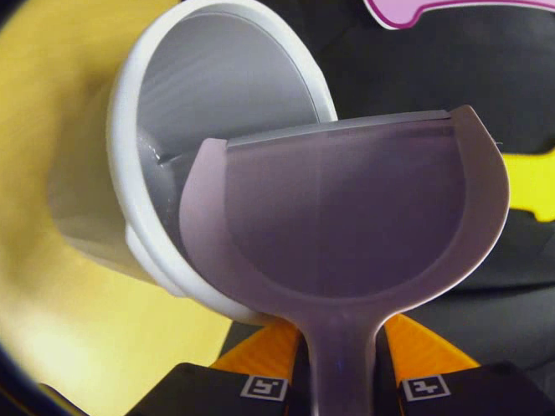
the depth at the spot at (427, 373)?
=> It's 6.5 centimetres away.
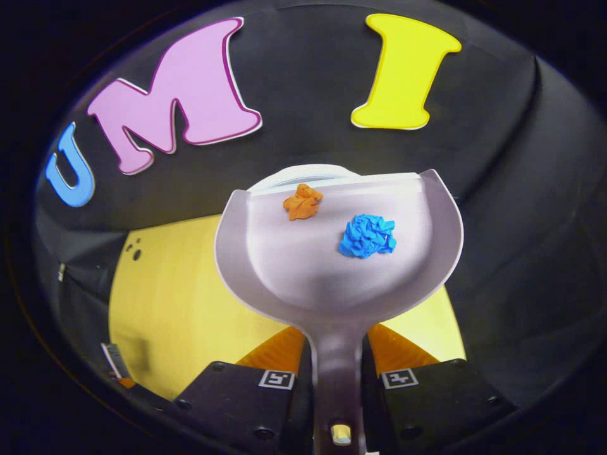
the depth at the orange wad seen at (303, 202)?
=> It's 19.6 centimetres away.
